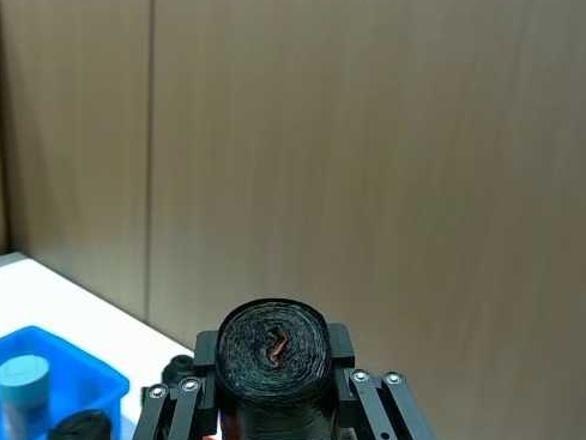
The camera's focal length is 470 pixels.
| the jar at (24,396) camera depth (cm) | 45.2 |
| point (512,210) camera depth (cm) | 41.0 |
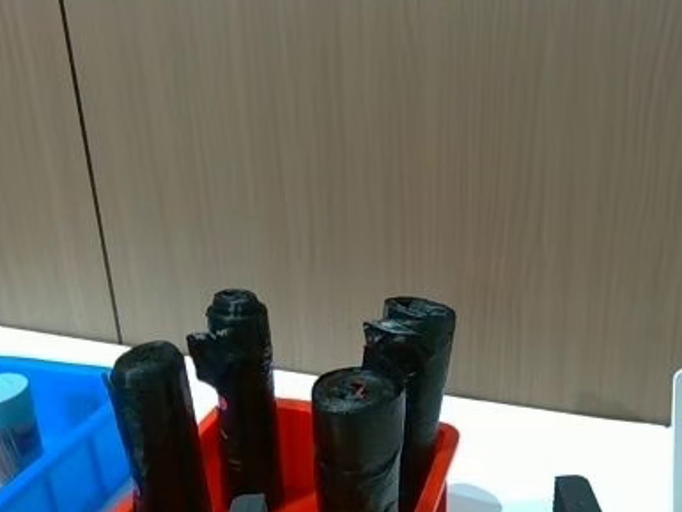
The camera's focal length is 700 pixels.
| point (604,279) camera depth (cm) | 56.3 |
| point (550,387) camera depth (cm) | 61.1 |
